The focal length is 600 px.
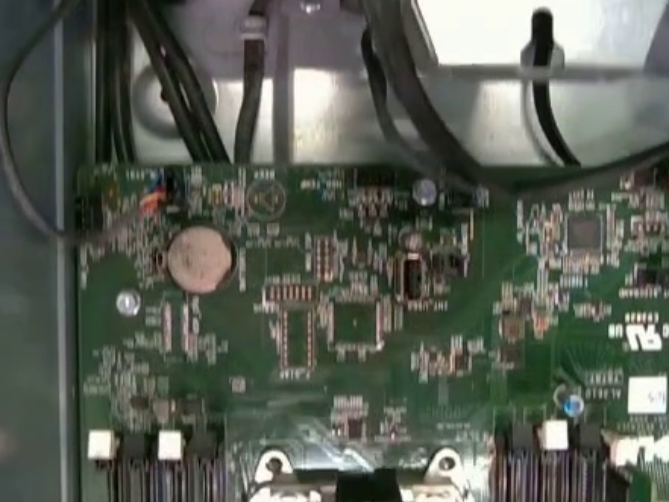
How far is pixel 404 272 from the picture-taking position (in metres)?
0.181

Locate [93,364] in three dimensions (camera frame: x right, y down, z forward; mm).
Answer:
(-77, 37, 192)

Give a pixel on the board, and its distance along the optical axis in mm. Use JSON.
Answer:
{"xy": [354, 325], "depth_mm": 193}

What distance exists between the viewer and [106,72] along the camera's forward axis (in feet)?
0.669

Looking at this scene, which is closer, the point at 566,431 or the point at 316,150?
the point at 566,431

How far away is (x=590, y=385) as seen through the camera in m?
0.196

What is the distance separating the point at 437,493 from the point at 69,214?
0.456ft

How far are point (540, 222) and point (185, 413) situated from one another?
0.129 metres

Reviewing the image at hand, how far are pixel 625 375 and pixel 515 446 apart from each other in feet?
0.161

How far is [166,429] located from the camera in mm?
193

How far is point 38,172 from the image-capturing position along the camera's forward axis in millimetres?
172

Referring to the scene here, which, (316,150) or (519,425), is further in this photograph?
(316,150)

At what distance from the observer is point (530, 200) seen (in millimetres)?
193

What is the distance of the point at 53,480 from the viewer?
0.593 feet

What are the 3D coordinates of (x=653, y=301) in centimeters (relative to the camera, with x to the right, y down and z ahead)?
(10.4, 1.6, 19.5)

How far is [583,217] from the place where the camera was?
0.193 meters

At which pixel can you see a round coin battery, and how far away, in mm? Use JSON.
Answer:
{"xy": [197, 260], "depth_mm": 186}

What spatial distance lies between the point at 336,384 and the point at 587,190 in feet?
0.336
